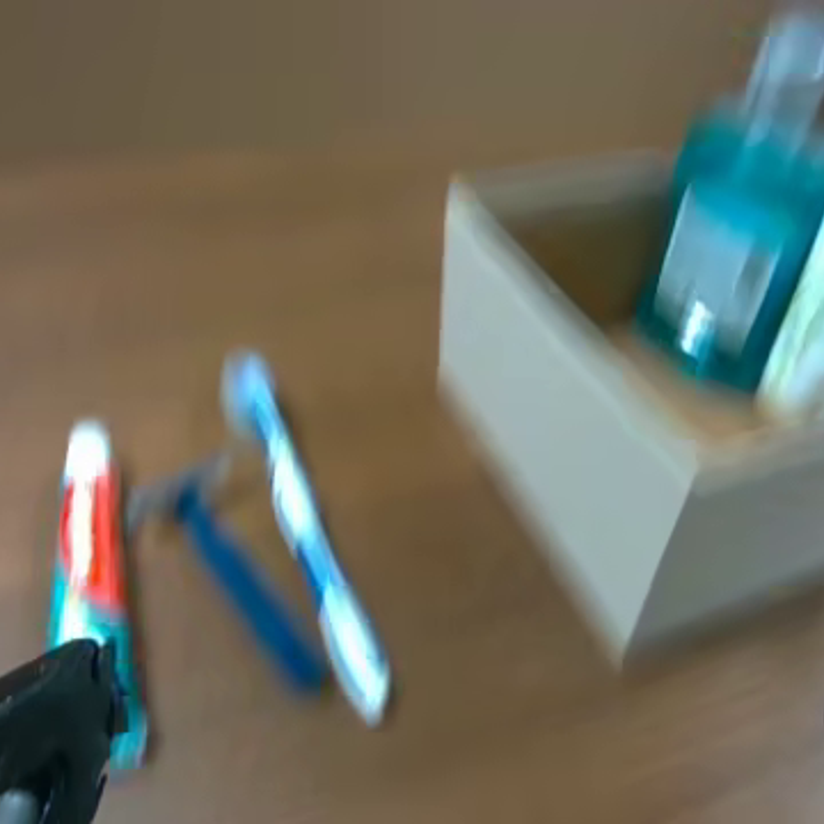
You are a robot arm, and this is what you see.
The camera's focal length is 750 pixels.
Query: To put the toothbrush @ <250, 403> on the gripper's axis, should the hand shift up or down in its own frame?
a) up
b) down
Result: b
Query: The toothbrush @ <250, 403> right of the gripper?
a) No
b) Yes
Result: a
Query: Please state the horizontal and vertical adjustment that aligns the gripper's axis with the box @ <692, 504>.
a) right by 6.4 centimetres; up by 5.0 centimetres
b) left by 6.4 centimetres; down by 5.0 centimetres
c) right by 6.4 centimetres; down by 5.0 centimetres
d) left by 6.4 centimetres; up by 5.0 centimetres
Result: c
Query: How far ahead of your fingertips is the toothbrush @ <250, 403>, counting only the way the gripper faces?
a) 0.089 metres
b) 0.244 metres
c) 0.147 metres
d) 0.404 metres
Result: b
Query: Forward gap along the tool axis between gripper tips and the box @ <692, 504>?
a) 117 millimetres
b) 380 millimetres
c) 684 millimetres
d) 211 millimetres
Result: a
